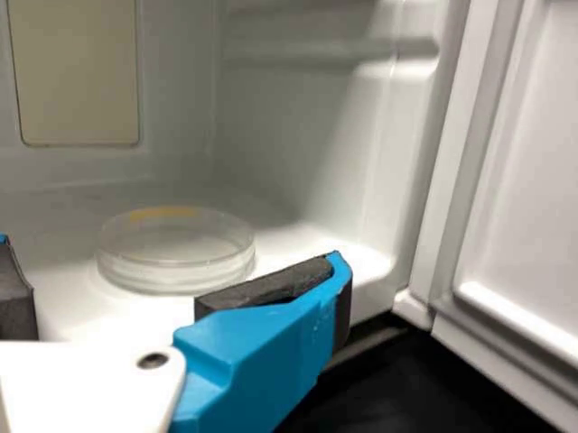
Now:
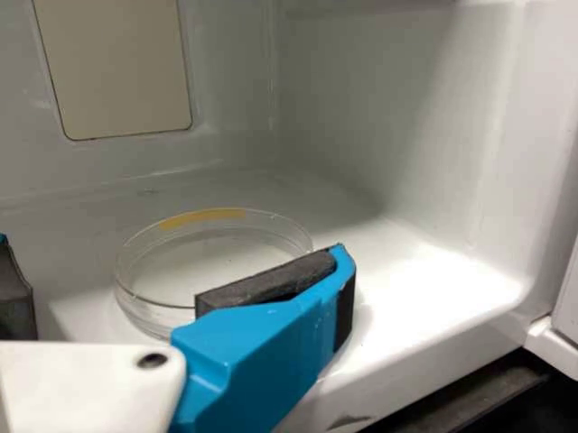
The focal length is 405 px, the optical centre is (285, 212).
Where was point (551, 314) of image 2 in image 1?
[408, 284]
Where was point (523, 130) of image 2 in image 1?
[389, 160]
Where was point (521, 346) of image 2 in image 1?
[389, 311]
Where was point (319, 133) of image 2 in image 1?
[250, 156]
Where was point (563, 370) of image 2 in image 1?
[415, 322]
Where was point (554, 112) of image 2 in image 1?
[406, 149]
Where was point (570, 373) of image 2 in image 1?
[421, 326]
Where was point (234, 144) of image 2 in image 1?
[174, 160]
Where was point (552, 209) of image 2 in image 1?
[406, 211]
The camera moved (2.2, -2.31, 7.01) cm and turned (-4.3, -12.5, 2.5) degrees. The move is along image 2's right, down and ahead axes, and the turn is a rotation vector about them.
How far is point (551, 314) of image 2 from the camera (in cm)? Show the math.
Same point in image 1: (408, 284)
Lens distortion: small
Without the rotation = (408, 284) rotated by (4.3, 12.5, -2.5) degrees = (514, 250)
Parallax in y = 250 - 314 = -64 px
Pixels from centre = 250 - 212 = 38 px
Depth = (focal length * move down - pixels from centre * move ahead) / parallax = (405 * (-2.31) - 38 * 7.01) / (-64) = (-935.55 - 266.38) / (-64) = -1201.93 / (-64) = 18.8 cm
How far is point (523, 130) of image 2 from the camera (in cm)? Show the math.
Same point in image 1: (389, 160)
Lens distortion: small
Without the rotation = (389, 160) rotated by (4.3, 12.5, -2.5) degrees = (489, 116)
Parallax in x = 489 - 523 = -34 px
Pixels from centre = 489 - 285 = 204 px
Depth = (focal length * move right - pixels from centre * move ahead) / parallax = (405 * 2.2 - 204 * 7.01) / (-34) = (891 - 1430.04) / (-34) = -539.04 / (-34) = 15.9 cm
